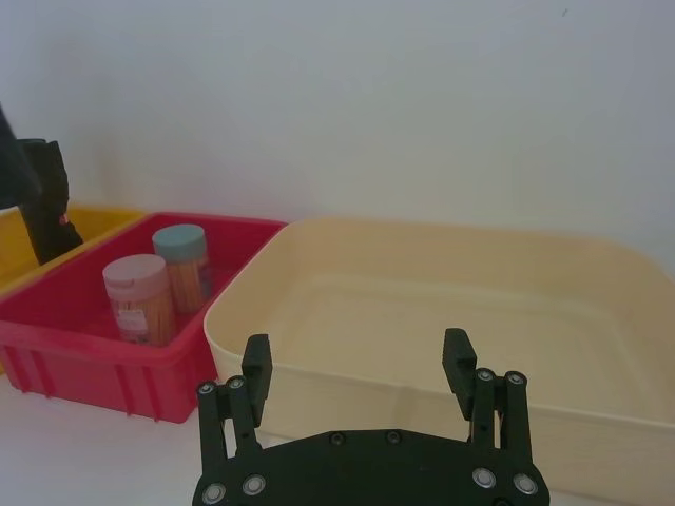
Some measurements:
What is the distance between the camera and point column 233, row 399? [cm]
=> 14.0
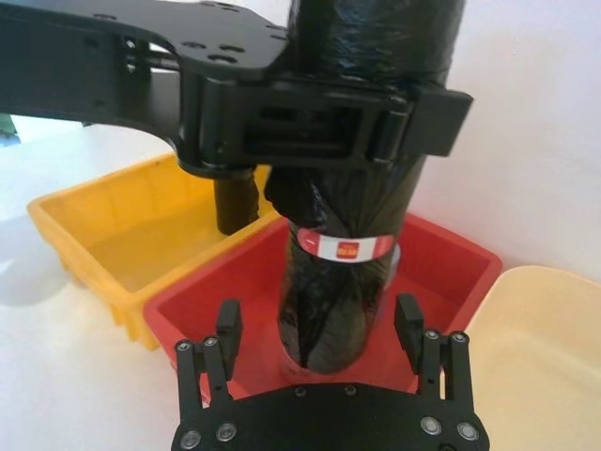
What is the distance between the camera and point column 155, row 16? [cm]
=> 9.4
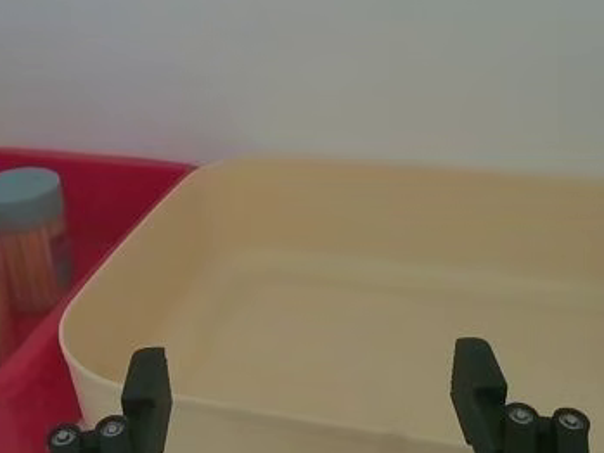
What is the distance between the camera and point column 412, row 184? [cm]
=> 45.8
